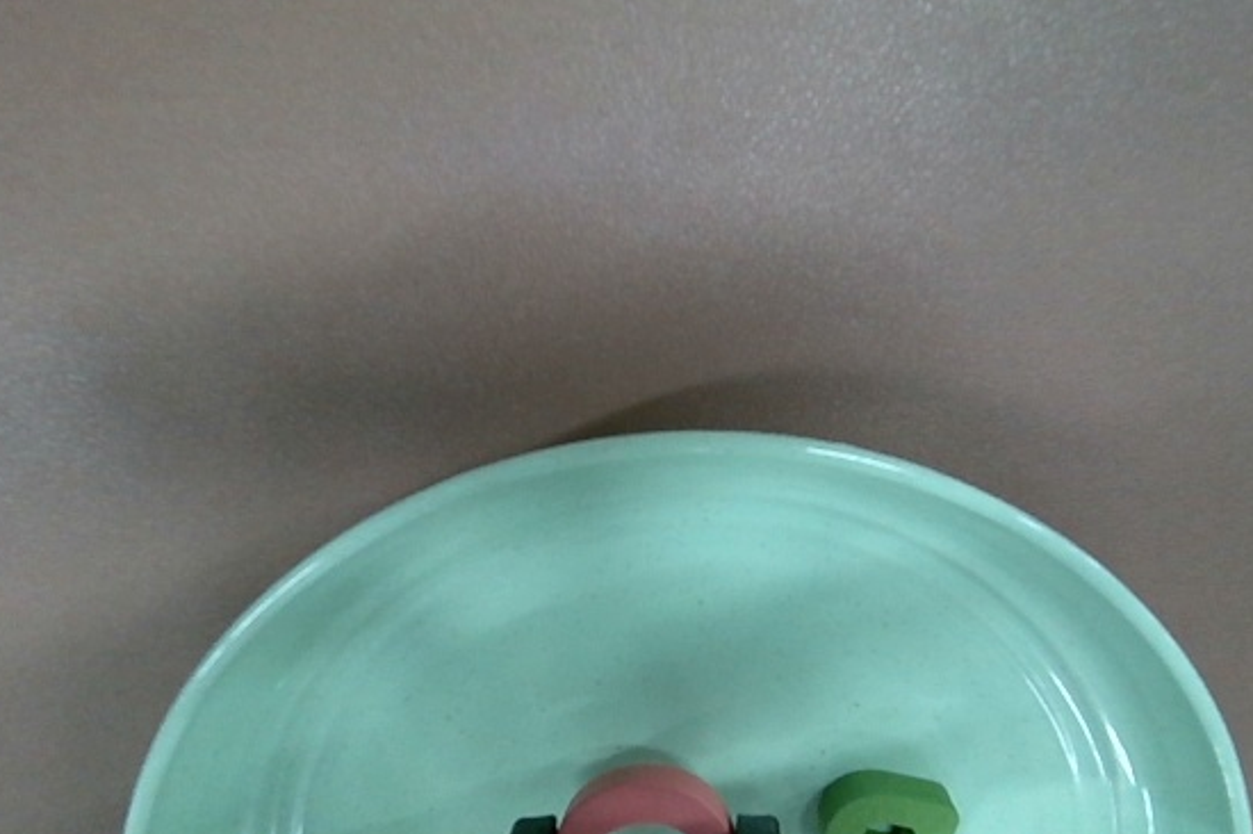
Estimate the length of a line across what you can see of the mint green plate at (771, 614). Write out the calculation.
True size ≈ 17.1 cm
Opposite edges: (170, 708), (1237, 771)
Apparent size = sqrt((1237 - 170)^2 + (771 - 708)^2) = 1069 px
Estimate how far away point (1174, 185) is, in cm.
13.9
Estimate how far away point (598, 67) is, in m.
0.131
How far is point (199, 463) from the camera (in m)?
0.150
